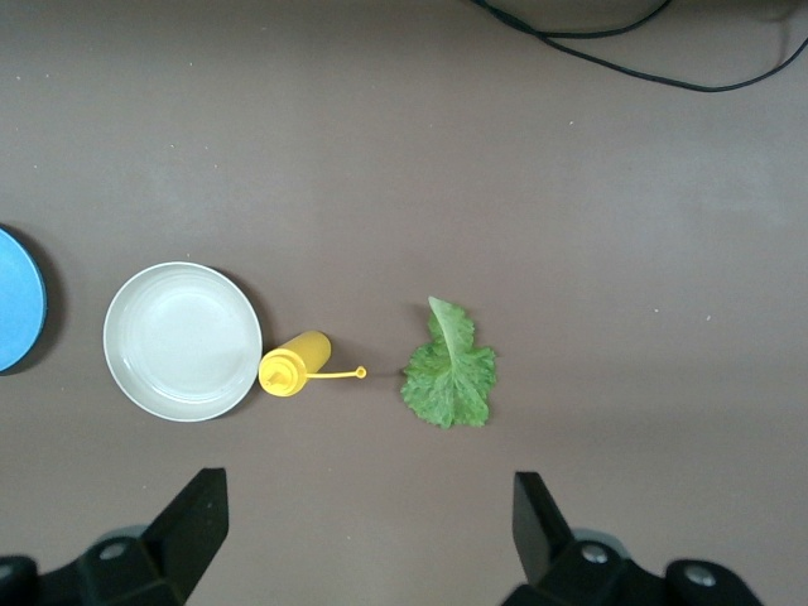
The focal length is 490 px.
Checking: how far is the lettuce leaf from my camera right now?
=> Somewhere near 59.3 cm.
Depth-wise, which is further back, the yellow squeeze bottle or the blue plate located at (15,302)?
=> The blue plate lies farther out.
Find the true width of the beige plate located at (183,342).
=> 19.8 cm
